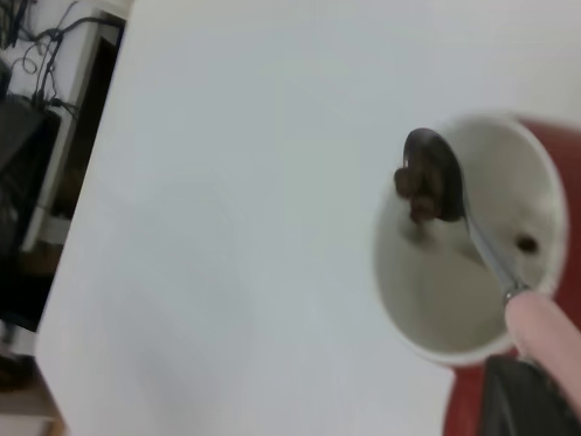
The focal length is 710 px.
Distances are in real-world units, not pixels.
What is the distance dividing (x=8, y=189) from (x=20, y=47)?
0.44 m

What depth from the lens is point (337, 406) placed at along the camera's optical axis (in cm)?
38.2

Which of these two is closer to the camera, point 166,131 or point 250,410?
point 250,410

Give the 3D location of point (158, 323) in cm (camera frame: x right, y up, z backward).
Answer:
(-10.7, -8.5, -57.6)

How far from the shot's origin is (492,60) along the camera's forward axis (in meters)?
0.34

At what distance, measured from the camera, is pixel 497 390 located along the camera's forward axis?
11.5cm

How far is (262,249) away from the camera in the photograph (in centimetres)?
46.9

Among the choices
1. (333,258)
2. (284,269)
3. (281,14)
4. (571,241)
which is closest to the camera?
(571,241)

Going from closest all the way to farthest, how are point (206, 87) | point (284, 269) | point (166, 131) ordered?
1. point (284, 269)
2. point (206, 87)
3. point (166, 131)

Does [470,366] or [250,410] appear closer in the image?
[470,366]

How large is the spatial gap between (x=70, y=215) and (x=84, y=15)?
0.34m

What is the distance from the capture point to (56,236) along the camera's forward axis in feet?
4.05

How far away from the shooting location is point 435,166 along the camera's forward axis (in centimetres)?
19.4

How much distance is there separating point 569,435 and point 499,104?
0.25 metres

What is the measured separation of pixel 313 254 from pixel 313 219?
22mm

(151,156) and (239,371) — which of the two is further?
(151,156)

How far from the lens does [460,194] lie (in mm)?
188

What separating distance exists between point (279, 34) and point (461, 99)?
0.19m

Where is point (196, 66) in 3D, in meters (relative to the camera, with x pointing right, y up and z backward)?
(-0.080, 0.130, -0.606)

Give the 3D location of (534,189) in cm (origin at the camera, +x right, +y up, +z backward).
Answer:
(7.0, 0.8, -20.6)

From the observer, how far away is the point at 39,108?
1273 mm

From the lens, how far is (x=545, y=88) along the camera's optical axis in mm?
308

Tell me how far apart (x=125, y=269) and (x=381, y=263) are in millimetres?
445
